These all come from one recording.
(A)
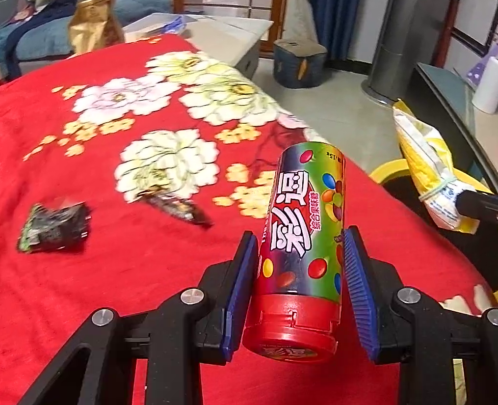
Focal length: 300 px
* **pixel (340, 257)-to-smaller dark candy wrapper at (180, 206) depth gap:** 14.1 cm
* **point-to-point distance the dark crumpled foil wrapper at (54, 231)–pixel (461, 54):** 192.2 cm
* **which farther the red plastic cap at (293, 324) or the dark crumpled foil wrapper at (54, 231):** The dark crumpled foil wrapper
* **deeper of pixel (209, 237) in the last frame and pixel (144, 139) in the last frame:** Pixel (144, 139) in the last frame
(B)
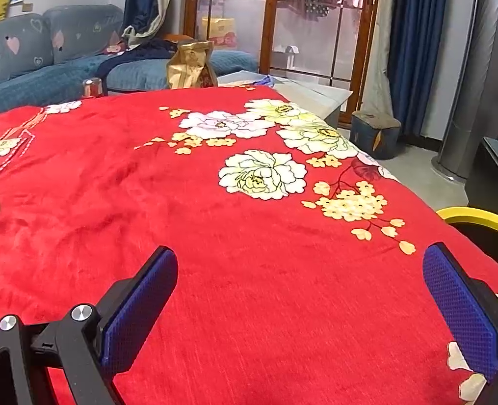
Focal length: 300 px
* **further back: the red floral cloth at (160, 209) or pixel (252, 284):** The red floral cloth at (160, 209)
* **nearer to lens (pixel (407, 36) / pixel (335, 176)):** Pixel (335, 176)
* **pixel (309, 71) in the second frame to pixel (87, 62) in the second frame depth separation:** 36.5 cm
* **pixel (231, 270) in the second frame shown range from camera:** 24.8 cm
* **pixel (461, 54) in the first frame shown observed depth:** 126.1 cm
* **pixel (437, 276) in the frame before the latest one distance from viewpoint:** 21.3 cm
